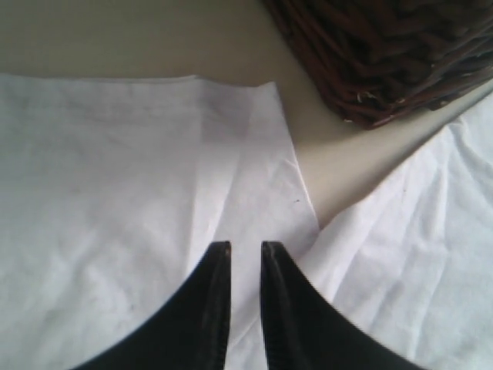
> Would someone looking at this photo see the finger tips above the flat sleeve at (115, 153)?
No.
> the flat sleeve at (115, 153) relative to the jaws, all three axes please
The flat sleeve at (115, 153) is 6.7 cm left, 1.1 cm up and 8.3 cm forward.
